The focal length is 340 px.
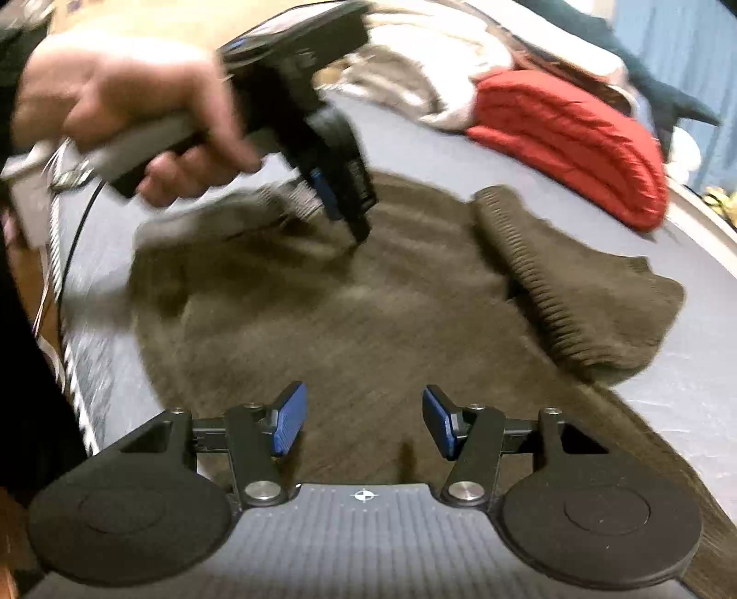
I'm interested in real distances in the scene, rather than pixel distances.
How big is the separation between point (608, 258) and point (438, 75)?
27.92 inches

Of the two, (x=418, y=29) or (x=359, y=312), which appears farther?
(x=418, y=29)

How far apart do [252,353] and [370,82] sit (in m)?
1.097

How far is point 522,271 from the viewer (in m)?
0.277

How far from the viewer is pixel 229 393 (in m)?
0.194

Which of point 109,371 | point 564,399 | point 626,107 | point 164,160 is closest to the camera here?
point 164,160

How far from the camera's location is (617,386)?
25.7 centimetres

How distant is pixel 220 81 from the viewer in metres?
0.135

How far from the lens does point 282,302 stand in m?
0.249

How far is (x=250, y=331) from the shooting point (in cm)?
22.8

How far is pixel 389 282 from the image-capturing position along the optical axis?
283mm

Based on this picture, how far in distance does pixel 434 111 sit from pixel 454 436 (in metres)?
0.990

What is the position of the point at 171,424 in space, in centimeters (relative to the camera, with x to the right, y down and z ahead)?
(-5.1, 3.0, 7.8)

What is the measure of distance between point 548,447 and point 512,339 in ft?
0.672

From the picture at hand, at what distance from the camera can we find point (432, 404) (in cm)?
11.1

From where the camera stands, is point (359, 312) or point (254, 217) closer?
point (359, 312)

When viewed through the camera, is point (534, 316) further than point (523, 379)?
Yes

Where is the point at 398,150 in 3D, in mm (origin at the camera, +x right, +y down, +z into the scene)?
(67, -321, 643)

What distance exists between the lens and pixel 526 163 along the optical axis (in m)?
0.786

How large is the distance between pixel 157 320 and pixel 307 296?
0.116 m

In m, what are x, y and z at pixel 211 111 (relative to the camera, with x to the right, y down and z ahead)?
(-0.077, -0.100, 0.140)

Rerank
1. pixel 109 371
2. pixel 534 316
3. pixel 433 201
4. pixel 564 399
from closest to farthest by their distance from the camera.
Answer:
1. pixel 109 371
2. pixel 564 399
3. pixel 534 316
4. pixel 433 201

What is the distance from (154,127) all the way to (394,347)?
0.678 ft
